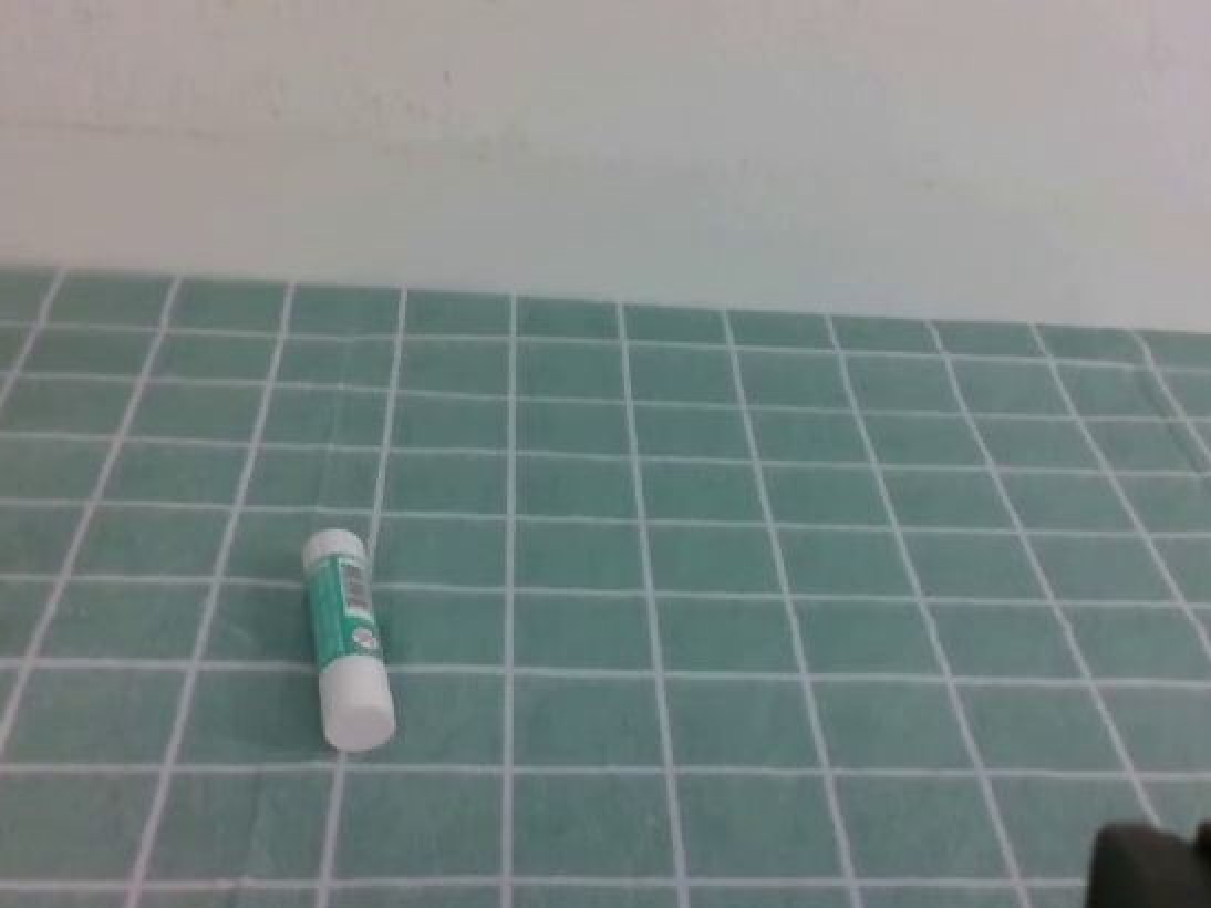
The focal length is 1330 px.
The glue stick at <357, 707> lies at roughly 39.3 cm from the camera.
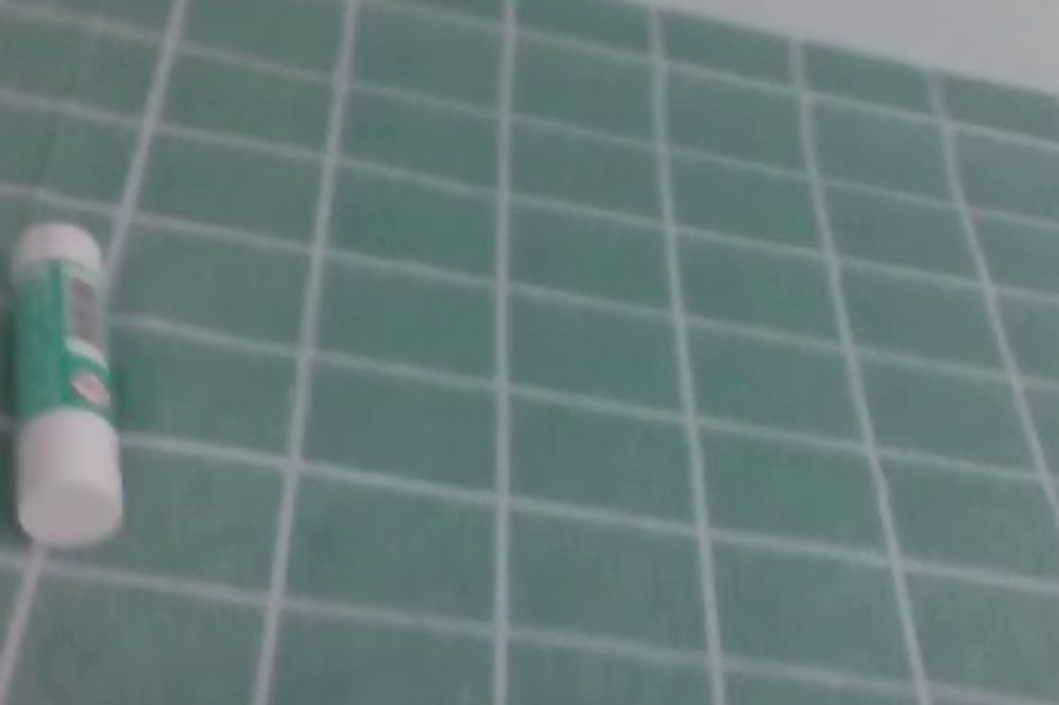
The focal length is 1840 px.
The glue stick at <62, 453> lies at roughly 38.0 cm from the camera.
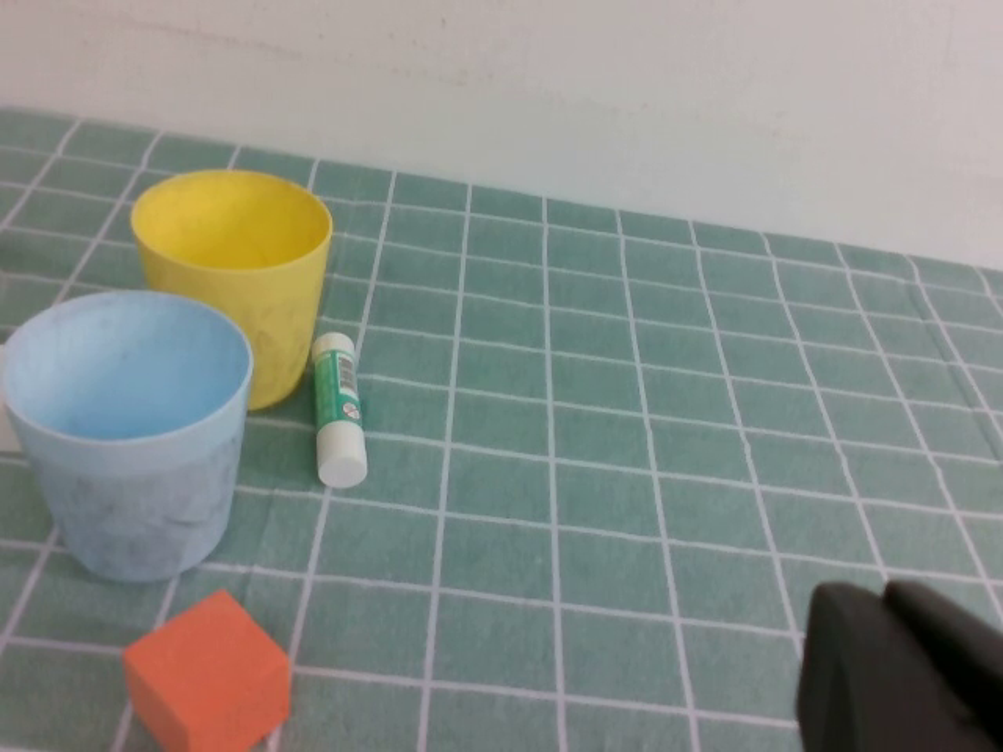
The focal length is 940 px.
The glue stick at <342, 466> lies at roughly 39.8 cm from the camera.
